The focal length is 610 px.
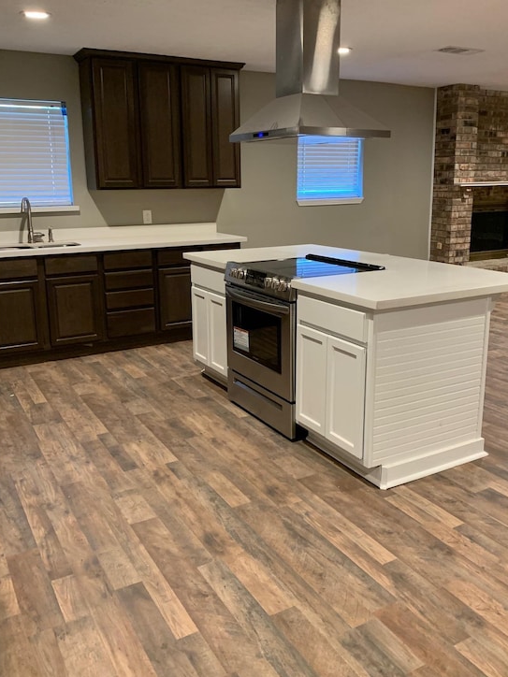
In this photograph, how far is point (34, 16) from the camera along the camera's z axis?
3.72 metres

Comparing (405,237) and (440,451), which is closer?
(440,451)

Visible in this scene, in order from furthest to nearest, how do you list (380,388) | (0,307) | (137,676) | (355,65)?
(355,65) → (0,307) → (380,388) → (137,676)

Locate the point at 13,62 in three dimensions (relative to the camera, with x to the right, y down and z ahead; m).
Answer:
(-1.89, -2.17, 4.70)

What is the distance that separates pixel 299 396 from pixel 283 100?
5.54 feet

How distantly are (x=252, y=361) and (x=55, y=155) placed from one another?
9.16ft

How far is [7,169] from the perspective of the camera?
4.88m

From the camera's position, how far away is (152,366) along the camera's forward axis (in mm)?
4598

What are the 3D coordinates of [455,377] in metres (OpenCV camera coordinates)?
(0.95, 0.18, 2.85)

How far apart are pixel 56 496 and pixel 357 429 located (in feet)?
4.51

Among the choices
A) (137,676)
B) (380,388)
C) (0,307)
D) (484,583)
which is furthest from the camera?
(0,307)

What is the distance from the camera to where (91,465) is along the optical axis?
3.03 m

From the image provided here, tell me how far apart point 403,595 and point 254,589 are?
51cm

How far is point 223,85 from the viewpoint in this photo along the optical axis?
17.0 ft

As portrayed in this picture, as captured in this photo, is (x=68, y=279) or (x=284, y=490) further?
(x=68, y=279)

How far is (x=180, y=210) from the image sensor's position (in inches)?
221

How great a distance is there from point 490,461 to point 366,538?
97 cm

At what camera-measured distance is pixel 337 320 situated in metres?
2.73

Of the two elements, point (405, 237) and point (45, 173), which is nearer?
point (45, 173)

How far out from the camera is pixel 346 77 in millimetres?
6022

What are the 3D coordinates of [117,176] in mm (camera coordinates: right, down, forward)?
(-1120, -1332, 4933)

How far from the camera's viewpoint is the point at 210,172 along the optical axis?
5.33 m

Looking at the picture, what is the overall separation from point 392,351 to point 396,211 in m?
4.63
